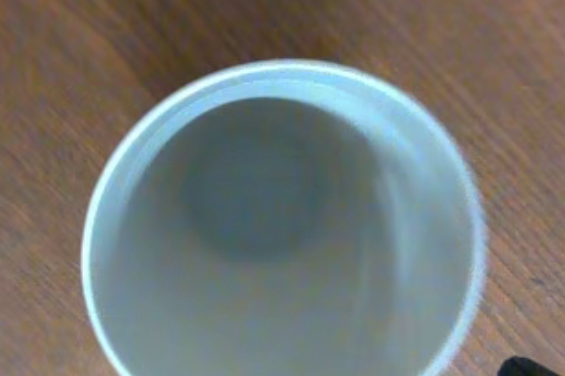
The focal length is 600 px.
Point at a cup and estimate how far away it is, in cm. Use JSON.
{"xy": [285, 230], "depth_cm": 20.0}
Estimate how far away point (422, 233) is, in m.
0.13
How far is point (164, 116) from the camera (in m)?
0.11
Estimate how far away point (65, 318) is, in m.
0.21
